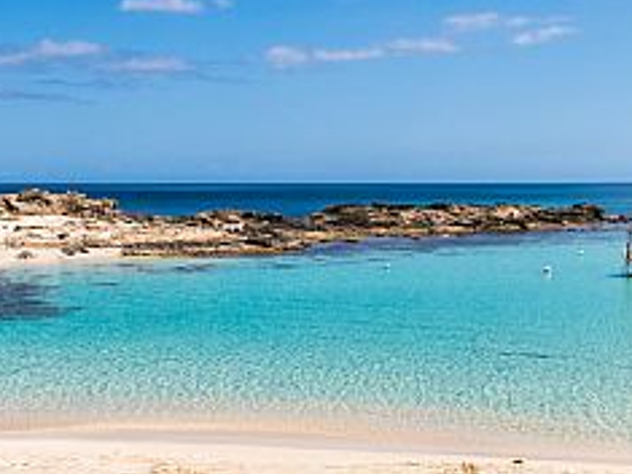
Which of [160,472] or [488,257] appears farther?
[488,257]

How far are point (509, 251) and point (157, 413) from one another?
40391 millimetres

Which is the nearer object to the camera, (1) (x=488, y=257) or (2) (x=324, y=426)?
(2) (x=324, y=426)

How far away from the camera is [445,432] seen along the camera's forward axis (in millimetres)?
17737

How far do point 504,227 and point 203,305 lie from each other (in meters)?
45.7

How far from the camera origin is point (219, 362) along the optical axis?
2493cm

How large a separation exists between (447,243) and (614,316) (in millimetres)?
32958

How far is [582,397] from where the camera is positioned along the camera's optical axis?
19.9 metres

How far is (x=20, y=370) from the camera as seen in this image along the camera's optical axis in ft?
81.2

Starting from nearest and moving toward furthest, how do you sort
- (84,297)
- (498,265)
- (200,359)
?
(200,359) < (84,297) < (498,265)

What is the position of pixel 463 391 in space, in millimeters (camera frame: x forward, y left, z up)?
(20809, -2779, -2889)

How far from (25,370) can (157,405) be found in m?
5.28

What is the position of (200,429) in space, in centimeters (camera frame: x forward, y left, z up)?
(1855, 182, -310)

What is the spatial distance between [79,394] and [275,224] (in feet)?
175

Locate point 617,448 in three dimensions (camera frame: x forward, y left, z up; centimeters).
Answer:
(1624, -445, -313)

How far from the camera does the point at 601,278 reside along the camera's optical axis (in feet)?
142

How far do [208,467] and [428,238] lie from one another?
5493 centimetres

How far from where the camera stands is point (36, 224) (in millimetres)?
63045

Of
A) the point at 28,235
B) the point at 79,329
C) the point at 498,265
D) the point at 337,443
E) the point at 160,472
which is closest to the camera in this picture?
the point at 160,472

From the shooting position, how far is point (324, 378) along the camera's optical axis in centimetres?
2269

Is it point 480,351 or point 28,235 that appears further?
point 28,235

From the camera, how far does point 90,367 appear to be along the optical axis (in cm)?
2480

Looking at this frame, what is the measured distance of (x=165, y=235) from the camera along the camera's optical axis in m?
63.9
